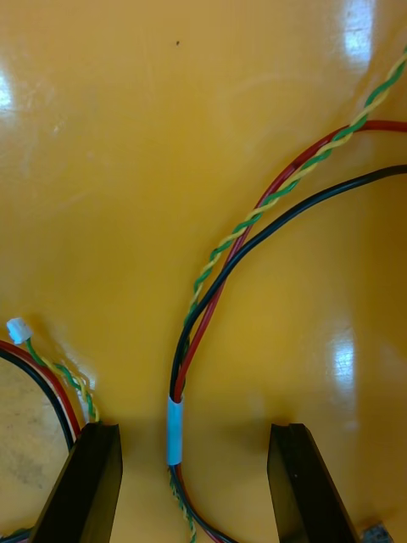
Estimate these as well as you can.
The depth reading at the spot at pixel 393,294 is nine centimetres.
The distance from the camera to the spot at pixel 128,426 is ten centimetres.
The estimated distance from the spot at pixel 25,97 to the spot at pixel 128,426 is nine centimetres.
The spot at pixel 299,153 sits seven centimetres from the camera.
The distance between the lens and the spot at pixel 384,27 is seven centimetres.
